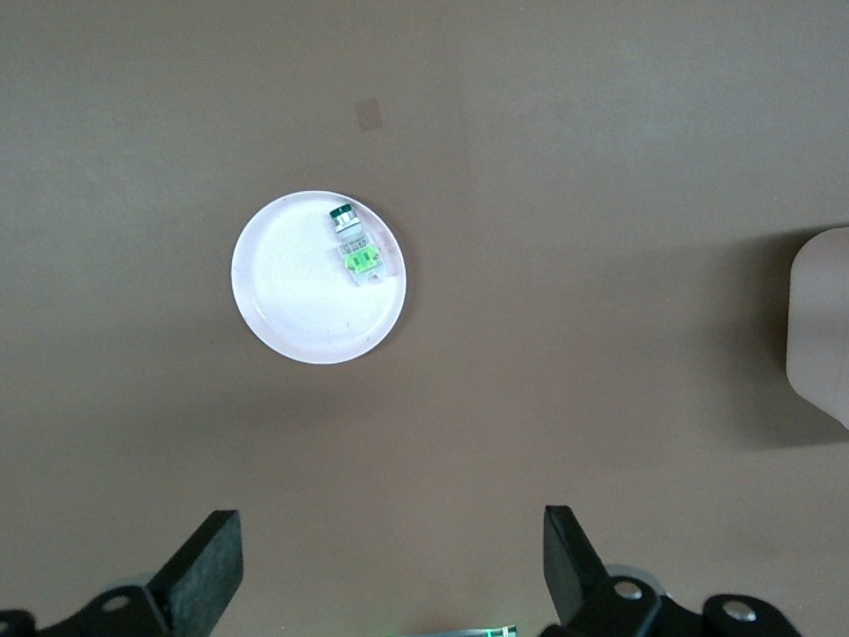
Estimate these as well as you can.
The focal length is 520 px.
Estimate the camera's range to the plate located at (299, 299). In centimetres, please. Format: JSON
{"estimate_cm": 56.3}

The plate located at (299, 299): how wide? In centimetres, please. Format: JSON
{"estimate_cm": 18.5}

